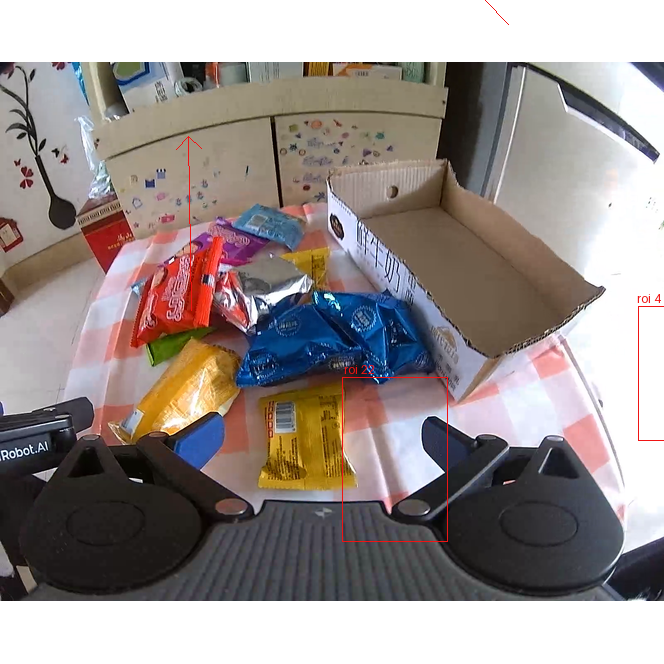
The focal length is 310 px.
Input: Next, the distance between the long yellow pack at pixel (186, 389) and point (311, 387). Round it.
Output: Approximately 10 centimetres
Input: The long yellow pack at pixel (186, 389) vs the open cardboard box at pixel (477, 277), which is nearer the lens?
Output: The long yellow pack
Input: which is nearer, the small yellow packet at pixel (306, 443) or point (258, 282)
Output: The small yellow packet at pixel (306, 443)
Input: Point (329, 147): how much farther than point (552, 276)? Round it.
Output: Approximately 12 centimetres
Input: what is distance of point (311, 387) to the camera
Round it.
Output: Approximately 25 centimetres
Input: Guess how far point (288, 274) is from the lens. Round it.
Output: Approximately 27 centimetres
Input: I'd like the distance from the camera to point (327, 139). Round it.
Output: Approximately 38 centimetres
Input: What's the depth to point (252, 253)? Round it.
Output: Approximately 36 centimetres
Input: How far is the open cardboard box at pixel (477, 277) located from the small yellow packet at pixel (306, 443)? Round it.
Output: Approximately 27 centimetres
